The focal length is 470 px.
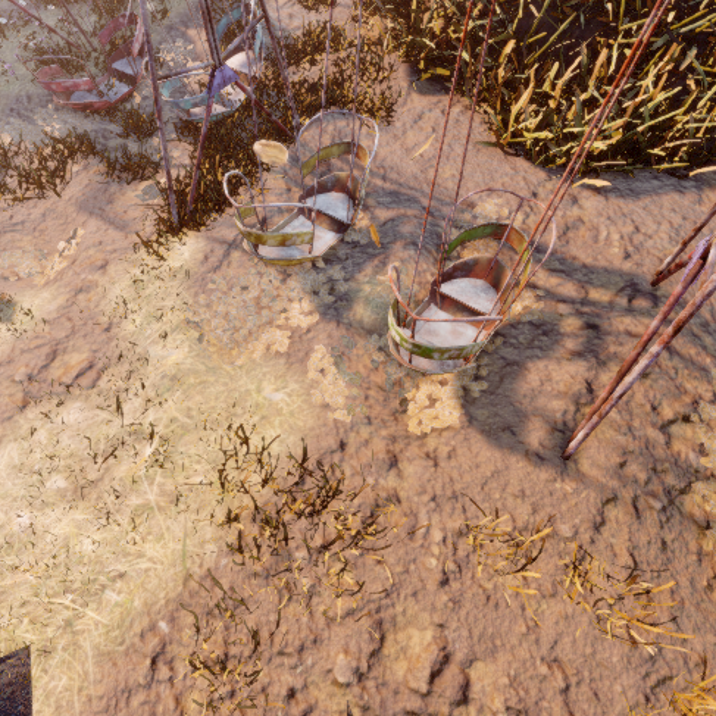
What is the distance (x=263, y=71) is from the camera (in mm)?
9445

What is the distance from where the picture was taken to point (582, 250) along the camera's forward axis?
6987mm

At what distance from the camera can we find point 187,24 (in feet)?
34.8

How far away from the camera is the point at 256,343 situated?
621 centimetres

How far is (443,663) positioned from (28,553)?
4.08 metres

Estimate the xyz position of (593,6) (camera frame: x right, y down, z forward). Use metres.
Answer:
(3.93, -5.95, 8.17)

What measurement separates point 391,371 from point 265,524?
2562 mm

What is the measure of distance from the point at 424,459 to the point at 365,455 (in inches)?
26.4

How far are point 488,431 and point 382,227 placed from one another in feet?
11.8

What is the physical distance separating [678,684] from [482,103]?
8.69 metres

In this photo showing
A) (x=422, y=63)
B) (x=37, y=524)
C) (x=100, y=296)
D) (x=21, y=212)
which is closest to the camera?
(x=37, y=524)

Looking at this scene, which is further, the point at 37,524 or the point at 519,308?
the point at 519,308

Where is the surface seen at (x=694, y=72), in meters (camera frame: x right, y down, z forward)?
(5.16, -4.43, 7.66)

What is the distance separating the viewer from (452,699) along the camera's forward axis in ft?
13.2

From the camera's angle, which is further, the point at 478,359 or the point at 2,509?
the point at 478,359

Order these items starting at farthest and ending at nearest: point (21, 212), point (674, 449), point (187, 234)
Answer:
1. point (21, 212)
2. point (187, 234)
3. point (674, 449)

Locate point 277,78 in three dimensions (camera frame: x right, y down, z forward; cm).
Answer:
(-158, -538, 878)

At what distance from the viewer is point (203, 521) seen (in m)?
4.38

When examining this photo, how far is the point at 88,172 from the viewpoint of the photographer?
8.04 metres

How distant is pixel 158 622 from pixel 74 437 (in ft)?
7.45

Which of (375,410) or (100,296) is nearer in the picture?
(375,410)

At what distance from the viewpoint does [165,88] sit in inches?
309

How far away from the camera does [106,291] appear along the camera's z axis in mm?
6297
